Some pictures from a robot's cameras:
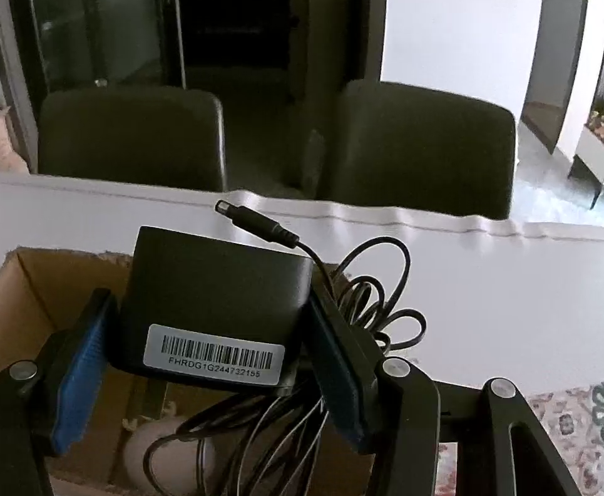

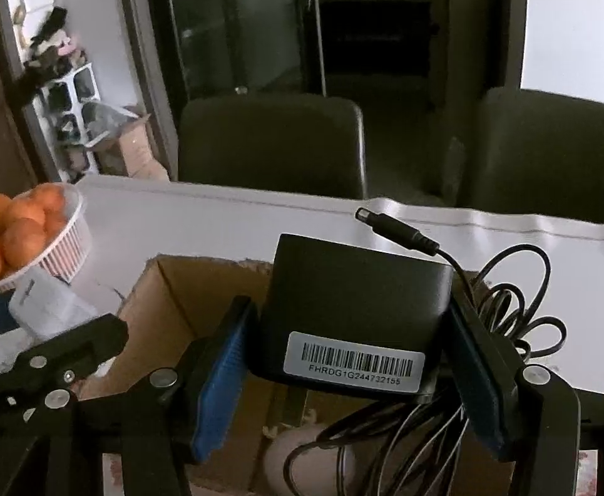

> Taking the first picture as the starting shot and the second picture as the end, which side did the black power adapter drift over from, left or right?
left
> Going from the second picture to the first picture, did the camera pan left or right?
right
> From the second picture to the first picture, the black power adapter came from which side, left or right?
right
